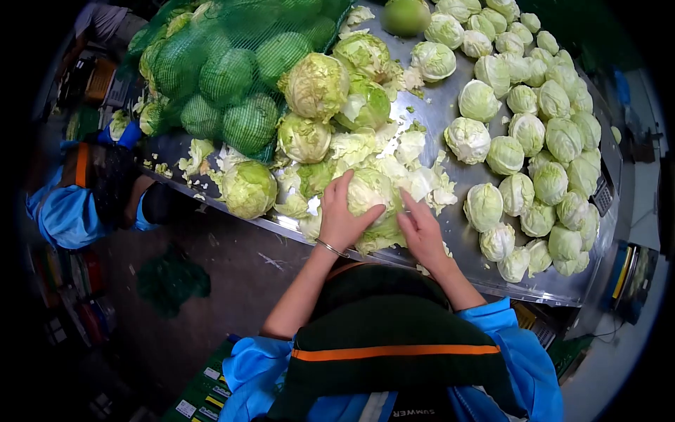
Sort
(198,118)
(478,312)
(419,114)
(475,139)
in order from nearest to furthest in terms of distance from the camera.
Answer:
(478,312), (198,118), (475,139), (419,114)

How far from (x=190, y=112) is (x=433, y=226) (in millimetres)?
508

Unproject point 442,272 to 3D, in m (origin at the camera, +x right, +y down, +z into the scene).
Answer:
(0.157, 0.106, 0.318)

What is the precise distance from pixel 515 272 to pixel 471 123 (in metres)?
0.384

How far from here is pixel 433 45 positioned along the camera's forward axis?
357mm

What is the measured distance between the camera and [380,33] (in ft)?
1.471

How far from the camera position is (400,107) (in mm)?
467

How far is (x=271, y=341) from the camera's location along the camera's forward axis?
0.817ft

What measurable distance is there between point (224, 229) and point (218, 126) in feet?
4.062

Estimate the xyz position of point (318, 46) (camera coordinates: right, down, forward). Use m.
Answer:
(-0.060, -0.345, 0.369)

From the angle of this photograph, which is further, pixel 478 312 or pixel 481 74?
pixel 481 74

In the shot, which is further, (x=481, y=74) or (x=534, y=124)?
(x=481, y=74)

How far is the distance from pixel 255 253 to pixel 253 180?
3.707 feet

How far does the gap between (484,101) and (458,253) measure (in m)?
0.378

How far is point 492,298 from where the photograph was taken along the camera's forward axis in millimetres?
484

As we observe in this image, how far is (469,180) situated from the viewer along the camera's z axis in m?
0.477

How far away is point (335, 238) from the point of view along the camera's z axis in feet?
1.094

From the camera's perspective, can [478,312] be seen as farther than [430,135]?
No

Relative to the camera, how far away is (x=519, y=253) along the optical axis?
416mm

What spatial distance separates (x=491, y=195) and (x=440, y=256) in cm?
20.1

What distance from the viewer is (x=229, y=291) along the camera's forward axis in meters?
1.295

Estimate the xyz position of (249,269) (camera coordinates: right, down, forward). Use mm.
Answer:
(-655, 421, 1314)

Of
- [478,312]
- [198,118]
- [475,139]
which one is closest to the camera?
[478,312]
